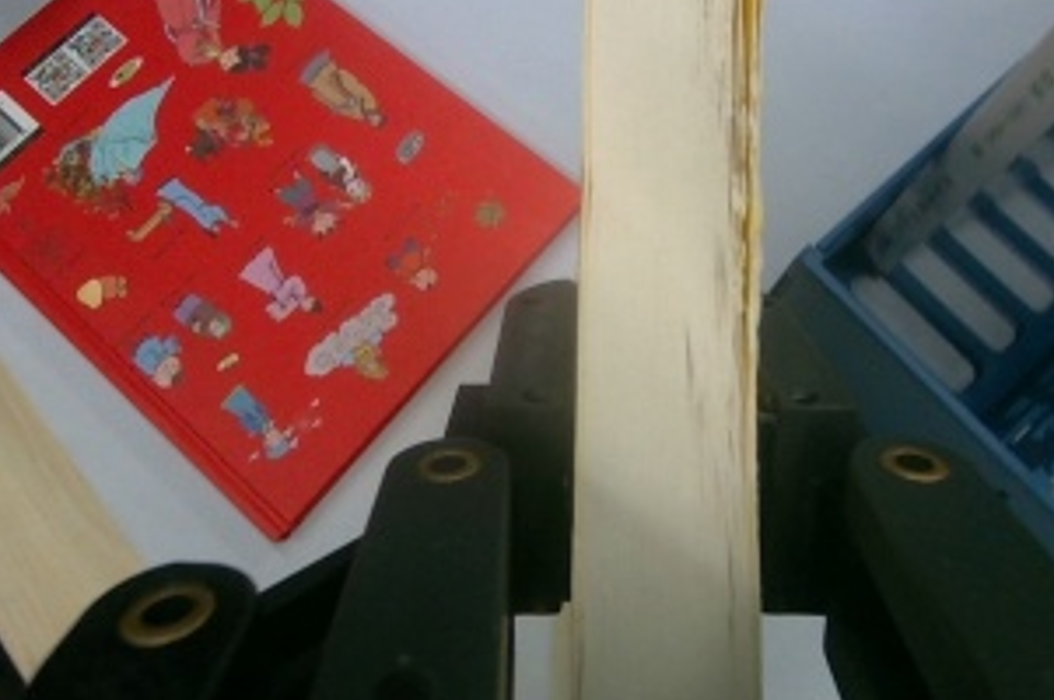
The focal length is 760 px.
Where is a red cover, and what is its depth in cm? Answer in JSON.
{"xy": [264, 215], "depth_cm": 30.3}
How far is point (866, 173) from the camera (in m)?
0.32
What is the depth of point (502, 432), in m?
0.08
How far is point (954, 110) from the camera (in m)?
0.32
